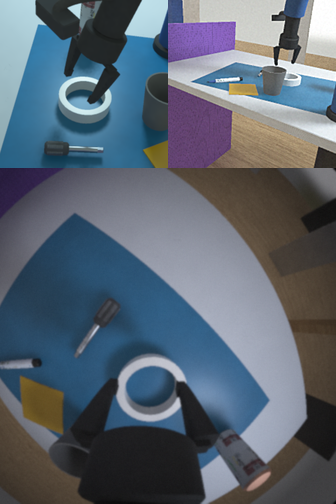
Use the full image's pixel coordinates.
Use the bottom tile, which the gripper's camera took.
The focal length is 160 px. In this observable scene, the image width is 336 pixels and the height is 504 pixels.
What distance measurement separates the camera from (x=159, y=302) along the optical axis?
22.1 centimetres

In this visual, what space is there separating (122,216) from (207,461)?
0.517 metres

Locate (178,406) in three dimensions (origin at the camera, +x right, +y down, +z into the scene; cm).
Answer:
(1.8, 10.3, 21.2)

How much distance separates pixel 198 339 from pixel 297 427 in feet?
1.726

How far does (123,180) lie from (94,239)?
0.163 m

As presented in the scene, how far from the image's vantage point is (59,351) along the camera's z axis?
0.637 feet

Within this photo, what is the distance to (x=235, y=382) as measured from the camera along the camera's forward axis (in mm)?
257

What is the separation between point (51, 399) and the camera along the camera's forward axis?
19.2cm

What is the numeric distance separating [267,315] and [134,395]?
28.3 centimetres

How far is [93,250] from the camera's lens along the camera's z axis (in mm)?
195

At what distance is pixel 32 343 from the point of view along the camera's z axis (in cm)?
18.3

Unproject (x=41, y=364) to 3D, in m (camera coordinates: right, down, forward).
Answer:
(-0.199, 0.046, 0.185)

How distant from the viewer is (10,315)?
0.168 metres

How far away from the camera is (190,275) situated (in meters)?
0.228

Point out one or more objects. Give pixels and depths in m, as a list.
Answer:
- can (242,460): 0.175 m
- screwdriver (100,321): 0.185 m
- cup (68,455): 0.156 m
- tile (42,404): 0.188 m
- marker (19,364): 0.166 m

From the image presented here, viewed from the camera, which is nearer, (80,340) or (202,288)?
(80,340)

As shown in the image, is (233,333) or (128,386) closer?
(128,386)

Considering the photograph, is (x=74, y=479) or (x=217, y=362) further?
(x=74, y=479)
